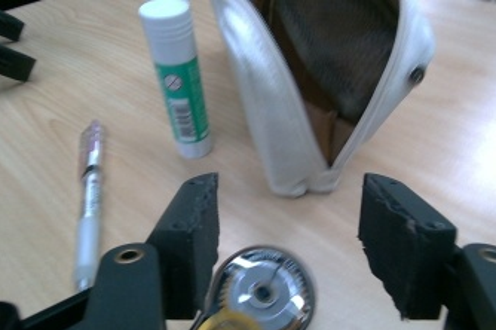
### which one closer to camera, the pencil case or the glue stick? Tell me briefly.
Going with the glue stick.

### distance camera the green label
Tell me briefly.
178mm.

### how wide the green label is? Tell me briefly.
I'd put it at 22mm.

